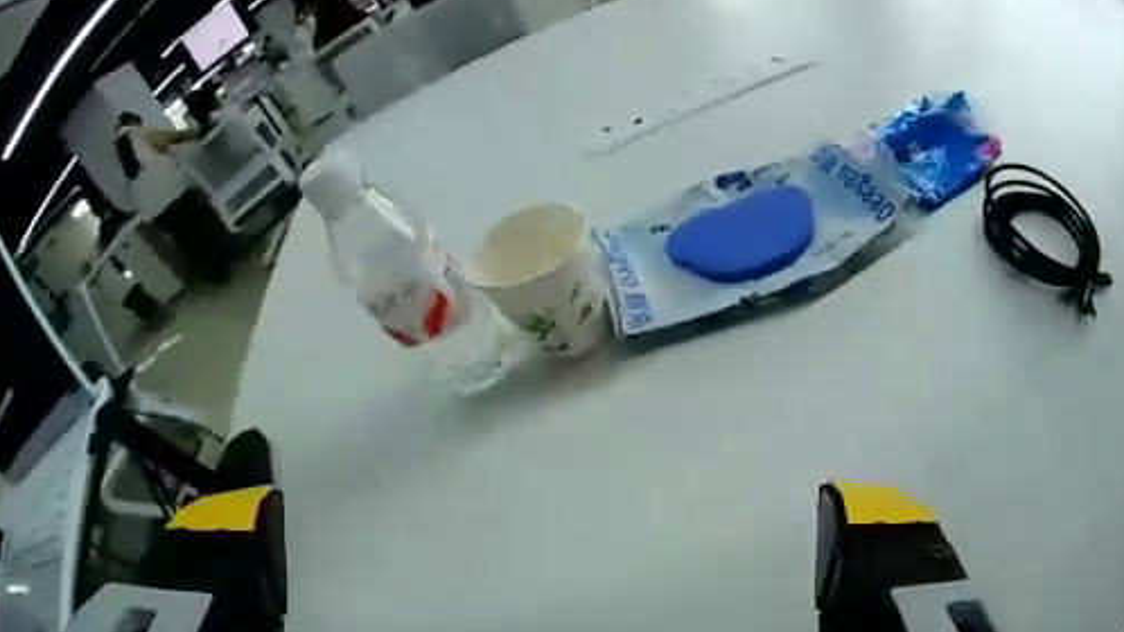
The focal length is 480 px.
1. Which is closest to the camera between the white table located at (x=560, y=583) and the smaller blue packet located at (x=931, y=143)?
The white table, by the look of it.
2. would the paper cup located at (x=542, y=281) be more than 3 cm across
Yes.
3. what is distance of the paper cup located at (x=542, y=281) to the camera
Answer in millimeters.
250 mm.
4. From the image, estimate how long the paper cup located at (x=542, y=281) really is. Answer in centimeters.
My estimate is 10 cm.
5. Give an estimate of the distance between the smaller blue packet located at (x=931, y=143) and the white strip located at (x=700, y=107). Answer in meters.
Straight line: 0.24 m.
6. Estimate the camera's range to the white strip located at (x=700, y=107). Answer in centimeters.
It's about 46 cm away.
